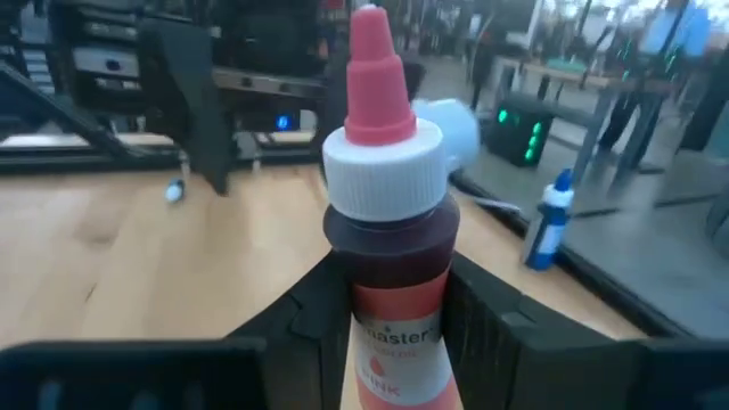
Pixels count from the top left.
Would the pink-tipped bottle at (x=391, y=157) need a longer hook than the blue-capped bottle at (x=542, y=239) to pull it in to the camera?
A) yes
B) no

B

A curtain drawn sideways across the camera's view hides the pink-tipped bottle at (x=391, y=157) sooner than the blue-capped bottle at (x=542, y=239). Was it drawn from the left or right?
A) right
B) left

B

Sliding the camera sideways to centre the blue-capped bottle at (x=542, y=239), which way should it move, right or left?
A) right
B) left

A

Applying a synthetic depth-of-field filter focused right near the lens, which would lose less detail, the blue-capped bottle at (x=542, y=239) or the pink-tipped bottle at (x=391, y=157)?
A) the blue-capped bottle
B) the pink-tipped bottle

B

